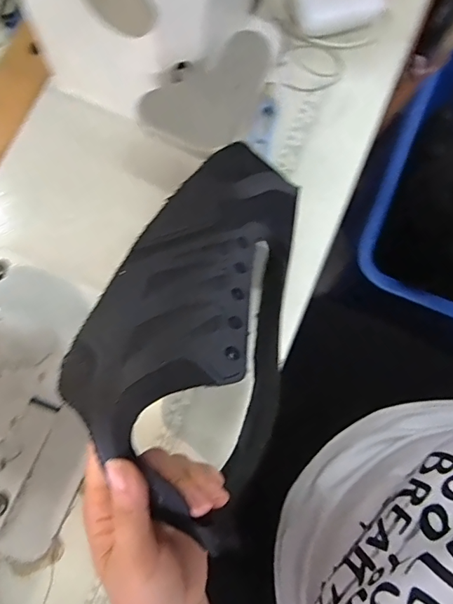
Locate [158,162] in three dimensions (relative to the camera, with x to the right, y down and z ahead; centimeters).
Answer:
(-6.0, -12.3, 39.3)

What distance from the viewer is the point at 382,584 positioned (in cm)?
24.4

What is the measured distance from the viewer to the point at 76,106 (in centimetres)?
39.6

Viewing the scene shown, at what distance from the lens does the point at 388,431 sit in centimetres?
41.5

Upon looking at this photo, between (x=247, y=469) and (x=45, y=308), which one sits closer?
(x=45, y=308)

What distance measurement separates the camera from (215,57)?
325 millimetres

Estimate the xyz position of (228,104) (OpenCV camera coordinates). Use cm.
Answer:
(0.2, -15.0, 33.8)

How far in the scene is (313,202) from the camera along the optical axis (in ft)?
1.298

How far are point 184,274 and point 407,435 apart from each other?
26.9 centimetres

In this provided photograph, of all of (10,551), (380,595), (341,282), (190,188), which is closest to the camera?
(380,595)

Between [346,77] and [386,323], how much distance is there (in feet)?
0.955

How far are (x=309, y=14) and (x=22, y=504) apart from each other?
0.494m

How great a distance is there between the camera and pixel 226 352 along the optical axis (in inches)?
9.42

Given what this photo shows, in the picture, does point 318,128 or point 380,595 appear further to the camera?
point 318,128

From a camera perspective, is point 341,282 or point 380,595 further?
point 341,282

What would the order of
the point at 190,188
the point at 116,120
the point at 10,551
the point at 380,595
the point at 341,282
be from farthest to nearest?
the point at 341,282
the point at 116,120
the point at 10,551
the point at 190,188
the point at 380,595

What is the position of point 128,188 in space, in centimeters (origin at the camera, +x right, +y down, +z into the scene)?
(-8.6, -9.9, 39.0)

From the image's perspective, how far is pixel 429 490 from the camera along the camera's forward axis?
273 millimetres

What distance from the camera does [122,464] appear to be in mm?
210

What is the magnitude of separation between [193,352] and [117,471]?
0.068 metres

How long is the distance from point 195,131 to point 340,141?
0.484 ft

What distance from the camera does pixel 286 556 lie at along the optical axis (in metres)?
0.406

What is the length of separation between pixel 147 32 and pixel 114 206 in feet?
0.472
